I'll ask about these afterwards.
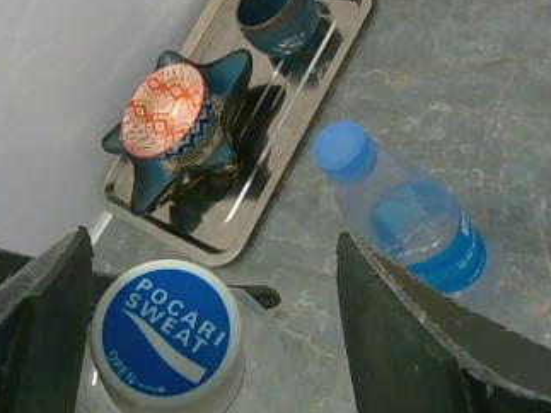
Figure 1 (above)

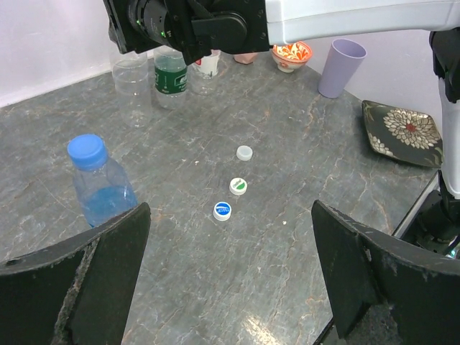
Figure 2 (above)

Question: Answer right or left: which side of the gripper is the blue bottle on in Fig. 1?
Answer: right

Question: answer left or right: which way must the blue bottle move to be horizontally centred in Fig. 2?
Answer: right

